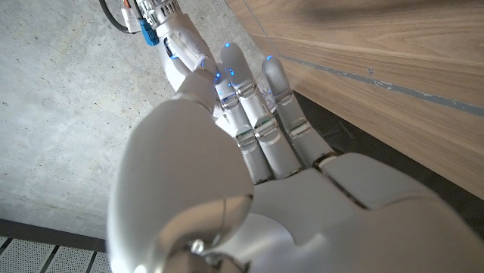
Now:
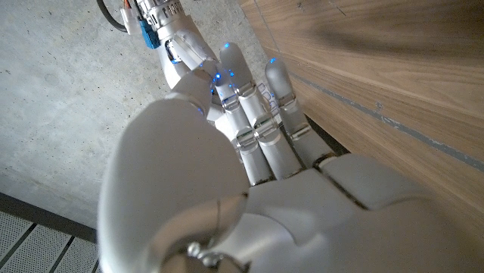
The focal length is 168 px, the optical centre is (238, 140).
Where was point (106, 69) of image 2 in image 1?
[100, 84]
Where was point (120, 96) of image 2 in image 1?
[118, 109]
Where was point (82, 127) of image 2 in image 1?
[86, 146]
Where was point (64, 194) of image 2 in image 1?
[80, 213]
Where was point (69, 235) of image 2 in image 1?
[92, 251]
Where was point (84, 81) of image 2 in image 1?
[80, 100]
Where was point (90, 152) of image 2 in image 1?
[98, 169]
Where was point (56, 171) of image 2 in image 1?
[68, 192]
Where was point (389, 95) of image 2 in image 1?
[379, 59]
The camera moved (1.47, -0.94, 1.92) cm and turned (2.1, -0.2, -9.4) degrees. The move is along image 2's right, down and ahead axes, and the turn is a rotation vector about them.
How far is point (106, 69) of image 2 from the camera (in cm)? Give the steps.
Match in image 1: (100, 84)
Lens distortion: small, but non-square pixels can throw off triangulation
Depth ~ 74.5 cm
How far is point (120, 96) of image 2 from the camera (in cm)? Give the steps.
Match in image 1: (118, 109)
Lens distortion: small
Corrected for the turn = (118, 109) rotated by (-2.1, 0.2, 9.4) degrees = (126, 96)
Disparity in x = 126 - 120 = 6 px, too small to triangulate
Depth ~ 80.6 cm
